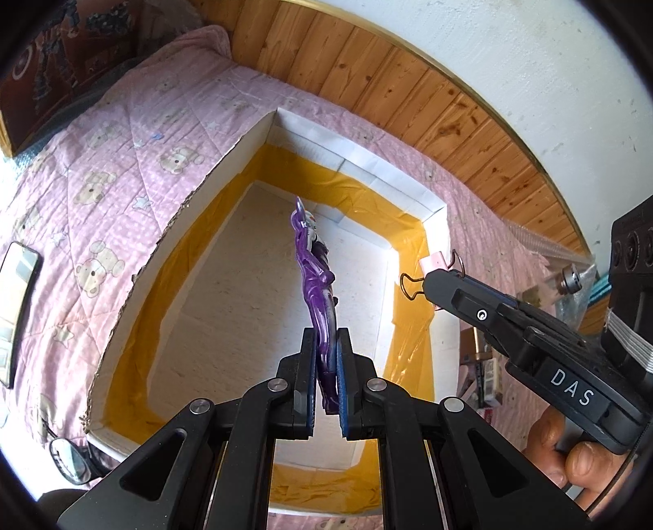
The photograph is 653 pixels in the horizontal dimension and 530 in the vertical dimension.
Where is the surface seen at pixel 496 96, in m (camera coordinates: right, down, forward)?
(0.402, -0.403, 0.372)

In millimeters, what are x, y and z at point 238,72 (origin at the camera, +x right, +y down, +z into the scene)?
(-200, -469, 434)

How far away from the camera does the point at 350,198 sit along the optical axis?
29.9cm

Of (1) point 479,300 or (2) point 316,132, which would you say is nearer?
(1) point 479,300

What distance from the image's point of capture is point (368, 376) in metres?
0.09

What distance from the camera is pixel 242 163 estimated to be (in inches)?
8.47

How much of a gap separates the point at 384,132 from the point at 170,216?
0.50 meters

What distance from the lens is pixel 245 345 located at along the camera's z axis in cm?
23.1

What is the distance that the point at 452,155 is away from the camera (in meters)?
0.55

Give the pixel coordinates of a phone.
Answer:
(16, 309)

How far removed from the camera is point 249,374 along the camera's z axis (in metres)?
0.22

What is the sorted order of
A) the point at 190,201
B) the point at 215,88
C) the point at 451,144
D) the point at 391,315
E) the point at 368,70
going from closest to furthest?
the point at 190,201, the point at 391,315, the point at 215,88, the point at 368,70, the point at 451,144

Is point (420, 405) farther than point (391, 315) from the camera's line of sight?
No

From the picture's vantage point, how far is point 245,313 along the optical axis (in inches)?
9.62

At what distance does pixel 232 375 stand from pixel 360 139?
1.603 feet

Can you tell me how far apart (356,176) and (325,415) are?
261 millimetres

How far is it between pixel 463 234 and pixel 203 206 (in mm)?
507

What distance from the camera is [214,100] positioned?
1.192 feet
